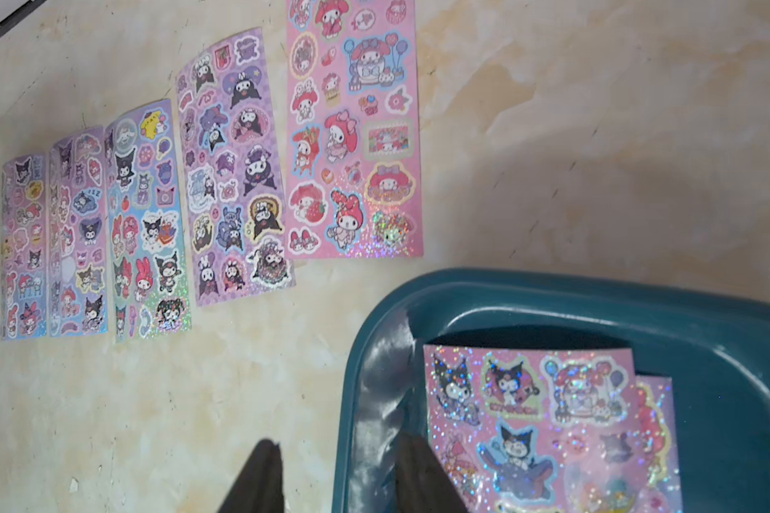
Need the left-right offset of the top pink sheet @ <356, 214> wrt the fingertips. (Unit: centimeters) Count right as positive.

0.8

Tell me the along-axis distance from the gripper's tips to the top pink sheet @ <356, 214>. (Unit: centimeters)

15.3

